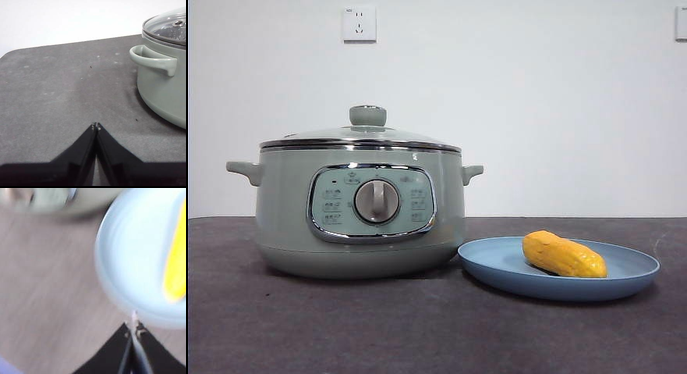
For this image, determine the depth of the spot at pixel (38, 286). Give it in inches. Roughly is fine. Return JSON. Answer: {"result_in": 15}
Tell me how far into the scene the plate at (127, 254) sits, measured from the camera. Give it in inches. Roughly is fine. Return JSON. Answer: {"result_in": 15}
Camera-to-spot at pixel (23, 286) range (inches)? Roughly is fine. Return JSON. Answer: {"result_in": 16}
